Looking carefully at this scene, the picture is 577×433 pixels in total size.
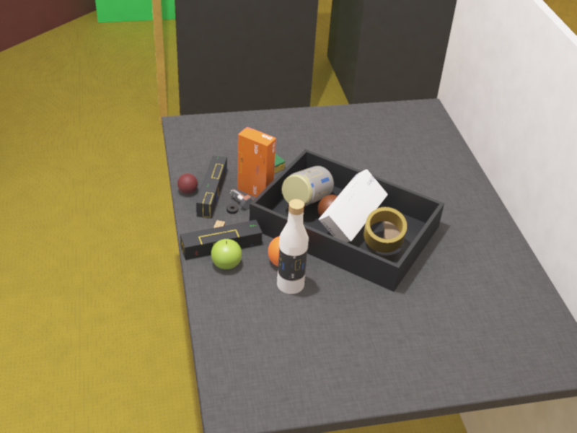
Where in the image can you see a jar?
(308, 185)

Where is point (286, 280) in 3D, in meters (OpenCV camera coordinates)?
(-0.004, 0.137, 1.698)

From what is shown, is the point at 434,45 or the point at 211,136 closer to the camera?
the point at 211,136

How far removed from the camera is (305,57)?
10.867 ft

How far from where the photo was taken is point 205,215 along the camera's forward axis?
1891mm

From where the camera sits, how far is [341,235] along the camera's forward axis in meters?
1.808

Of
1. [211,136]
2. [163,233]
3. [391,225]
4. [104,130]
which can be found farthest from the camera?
[104,130]

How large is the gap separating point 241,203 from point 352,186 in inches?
10.74

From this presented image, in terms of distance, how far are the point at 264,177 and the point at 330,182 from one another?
162mm

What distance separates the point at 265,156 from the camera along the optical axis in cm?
186.7

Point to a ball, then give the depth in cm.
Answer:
(187, 183), 192.7 cm

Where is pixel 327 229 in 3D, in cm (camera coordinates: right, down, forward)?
(9.1, 2.9, 182.1)

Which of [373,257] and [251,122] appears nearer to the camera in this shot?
[373,257]

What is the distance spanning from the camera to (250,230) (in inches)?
71.29

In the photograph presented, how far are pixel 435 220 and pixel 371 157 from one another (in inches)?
13.29

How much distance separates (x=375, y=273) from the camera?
68.56 inches

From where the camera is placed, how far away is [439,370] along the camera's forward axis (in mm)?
1585

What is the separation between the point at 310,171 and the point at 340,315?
1.263ft

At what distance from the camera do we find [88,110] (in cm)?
355.5
